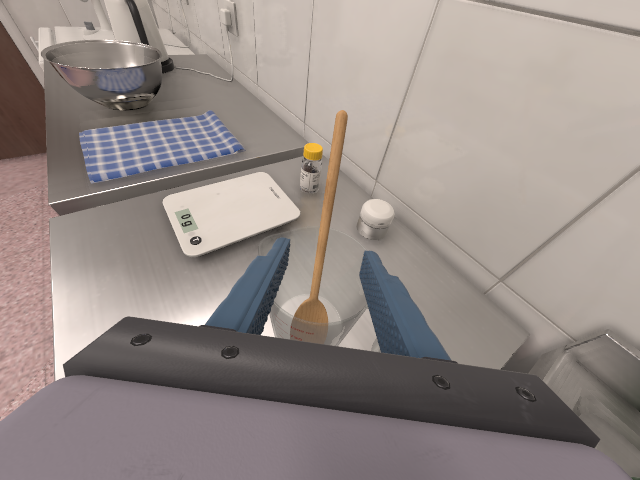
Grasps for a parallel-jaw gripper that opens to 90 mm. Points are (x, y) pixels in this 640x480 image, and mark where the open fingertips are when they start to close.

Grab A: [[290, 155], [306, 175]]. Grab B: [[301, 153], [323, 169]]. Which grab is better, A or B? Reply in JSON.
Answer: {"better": "B", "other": "slips"}

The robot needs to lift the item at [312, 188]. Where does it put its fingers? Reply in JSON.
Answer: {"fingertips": [[297, 160], [326, 163]]}

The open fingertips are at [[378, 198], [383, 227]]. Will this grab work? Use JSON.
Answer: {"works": false, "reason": "finger_hits_object"}

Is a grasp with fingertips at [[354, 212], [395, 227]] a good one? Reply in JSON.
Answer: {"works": true}

